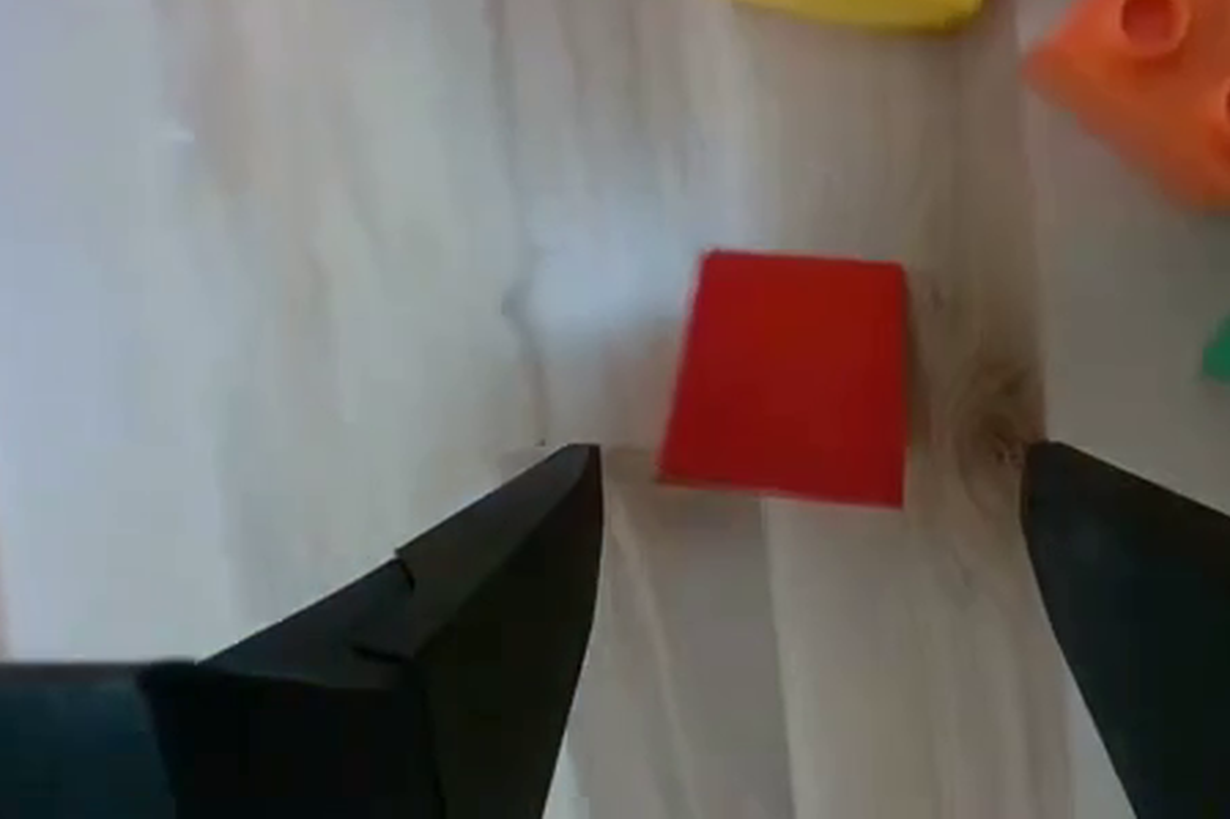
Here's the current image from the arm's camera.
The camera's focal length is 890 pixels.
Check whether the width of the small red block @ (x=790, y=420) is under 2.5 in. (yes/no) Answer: yes
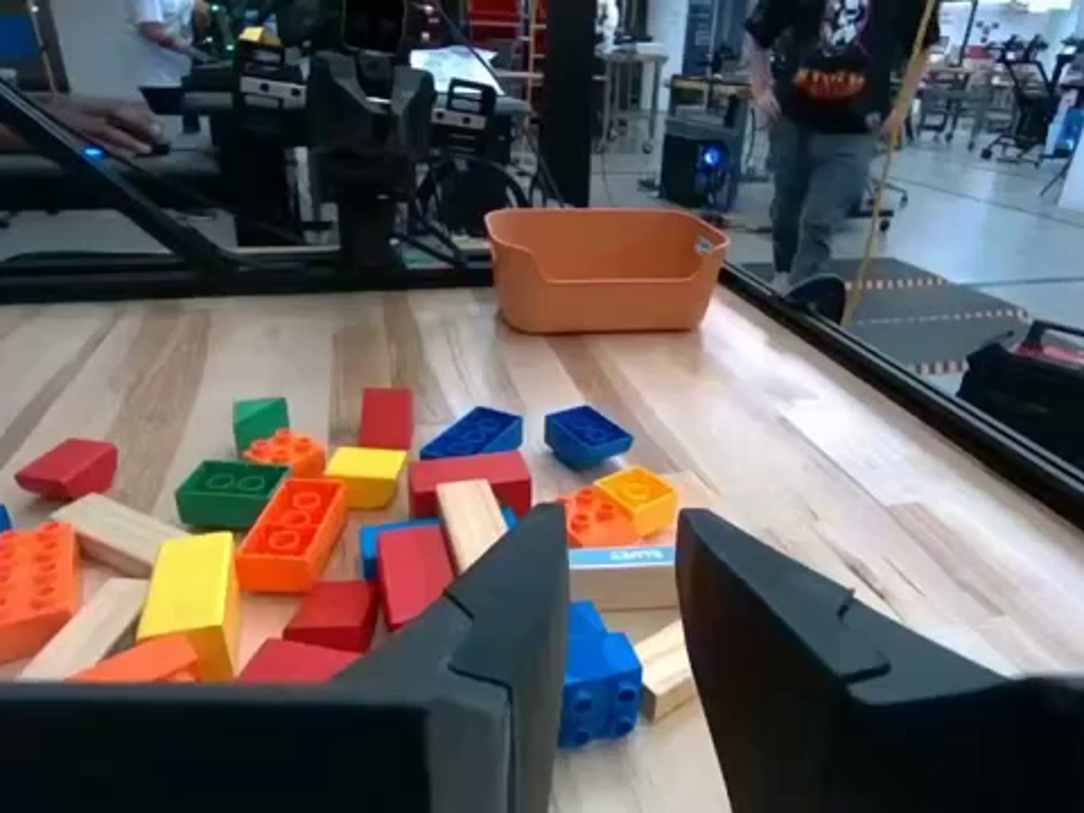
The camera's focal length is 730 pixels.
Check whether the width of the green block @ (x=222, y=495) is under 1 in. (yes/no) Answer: no
